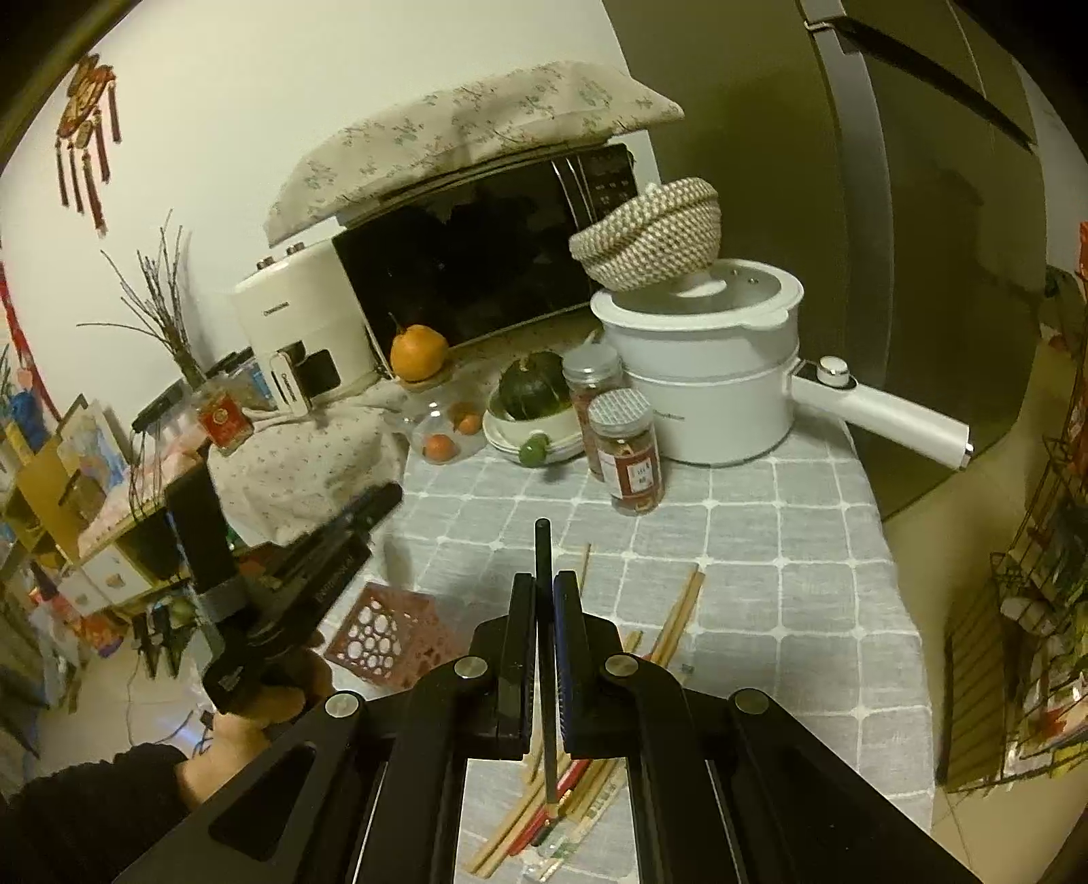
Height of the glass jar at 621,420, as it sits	11.3 cm
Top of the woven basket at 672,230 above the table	28.0 cm
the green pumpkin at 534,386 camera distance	49.2 cm
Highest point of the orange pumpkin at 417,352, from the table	18.8 cm
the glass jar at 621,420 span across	5.4 cm
